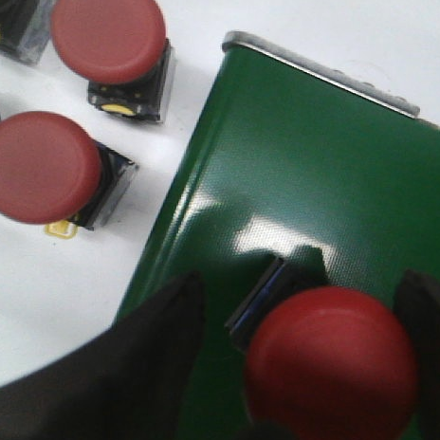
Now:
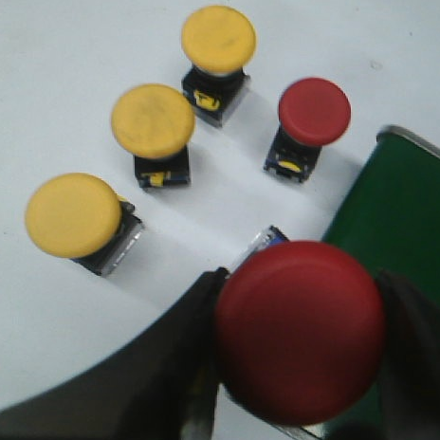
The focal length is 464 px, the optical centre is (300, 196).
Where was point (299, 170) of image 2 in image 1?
[131, 113]
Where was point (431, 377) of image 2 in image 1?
on the gripper
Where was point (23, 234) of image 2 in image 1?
out of view
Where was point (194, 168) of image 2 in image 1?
hidden
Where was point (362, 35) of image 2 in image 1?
out of view
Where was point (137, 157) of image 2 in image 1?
out of view
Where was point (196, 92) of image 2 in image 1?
out of view
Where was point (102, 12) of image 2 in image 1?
out of view
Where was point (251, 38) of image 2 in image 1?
out of view
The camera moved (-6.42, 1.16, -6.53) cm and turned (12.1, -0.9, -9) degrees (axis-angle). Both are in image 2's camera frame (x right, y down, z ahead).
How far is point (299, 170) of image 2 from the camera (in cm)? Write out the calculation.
In image 1: (131, 113)
Lens distortion: small
With the camera's turn undone = (131, 113) rotated by (-12.1, 0.9, 9) degrees = (150, 188)
Disparity in x = 150 - 299 = -149 px
Pixels from centre = 150 - 300 = -150 px
Depth = (focal length * move right - pixels from centre * move ahead) / disparity = (464 * (-6.42) - (-150) * (-6.53)) / (-149) = (-2978.88 - 979.5) / (-149) = -3958.38 / (-149) = 26.6 cm
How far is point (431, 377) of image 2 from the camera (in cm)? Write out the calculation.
In image 1: it moves with the camera, so can't triangulate
Depth by eye ~ 8.3 cm
